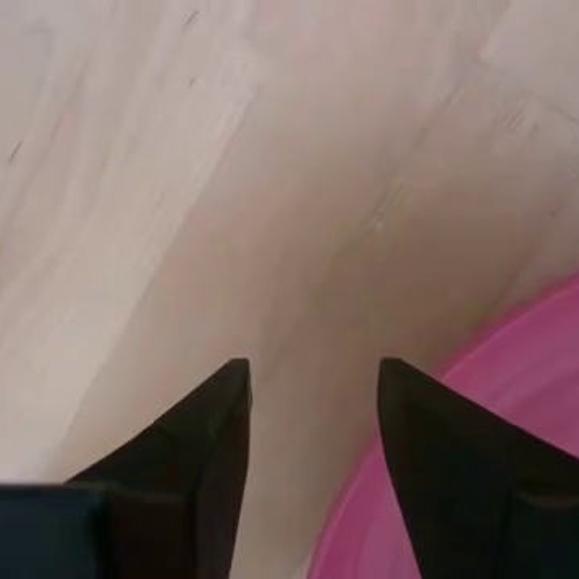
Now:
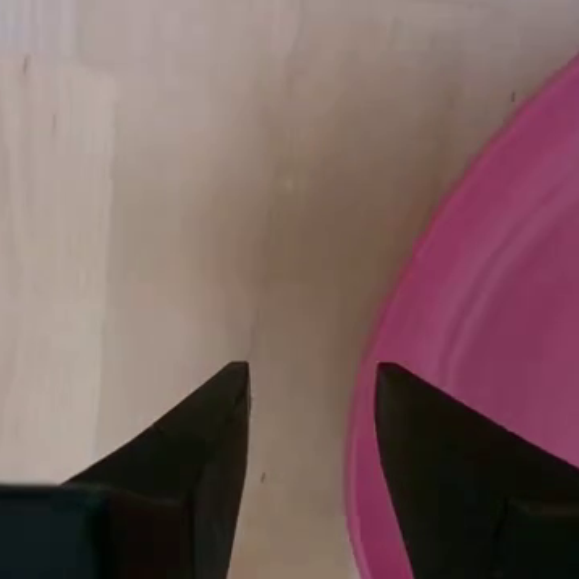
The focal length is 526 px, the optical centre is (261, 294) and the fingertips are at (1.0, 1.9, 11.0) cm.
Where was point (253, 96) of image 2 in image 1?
[381, 131]
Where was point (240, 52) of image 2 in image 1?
[389, 90]
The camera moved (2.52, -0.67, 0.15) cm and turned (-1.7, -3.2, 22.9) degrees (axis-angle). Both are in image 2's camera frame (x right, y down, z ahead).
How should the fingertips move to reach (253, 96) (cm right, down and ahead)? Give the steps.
In image 1: (381, 131)
Lens distortion: small
Without the rotation = (381, 131) rotated by (1.7, 3.2, -22.9) degrees = (335, 72)
Disparity in x = 335 − 253 = 82 px
Pixels from centre = 335 − 261 = 74 px
Depth = (focal length × move right − pixels from centre × move ahead) / disparity = (526 × 2.52 − 74 × 0.15) / 82 = (1325.52 − 11.1) / 82 = 1314.42 / 82 = 16.0 cm
Right of the camera = (x − centre x) × depth / focal length = (253 − 261) × 16.0 / 526 = -0.2 cm
Down from the camera = (y − centre y) × depth / focal length = (96 − 294) × 16.0 / 526 = -6.0 cm
From the fingertips = (right, down, depth) − fingertips = (-0.2, -6.0, 16.0) − (1.0, 1.9, 11.0) = (-1.2, -7.9, 5.0) cm
Between the fingers? no
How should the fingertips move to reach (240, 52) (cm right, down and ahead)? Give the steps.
In image 1: (389, 90)
Lens distortion: small
Without the rotation = (389, 90) rotated by (1.7, 3.2, -22.9) degrees = (326, 29)
Disparity in x = 326 − 240 = 86 px
Pixels from centre = 326 − 261 = 65 px
Depth = (focal length × move right − pixels from centre × move ahead) / disparity = (526 × 2.52 − 65 × 0.15) / 86 = (1325.52 − 9.75) / 86 = 1315.77 / 86 = 15.3 cm
Right of the camera = (x − centre x) × depth / focal length = (240 − 261) × 15.3 / 526 = -0.6 cm
Down from the camera = (y − centre y) × depth / focal length = (52 − 294) × 15.3 / 526 = -7.0 cm
From the fingertips = (right, down, depth) − fingertips = (-0.6, -7.0, 15.3) − (1.0, 1.9, 11.0) = (-1.6, -8.9, 4.3) cm
Between the fingers? no
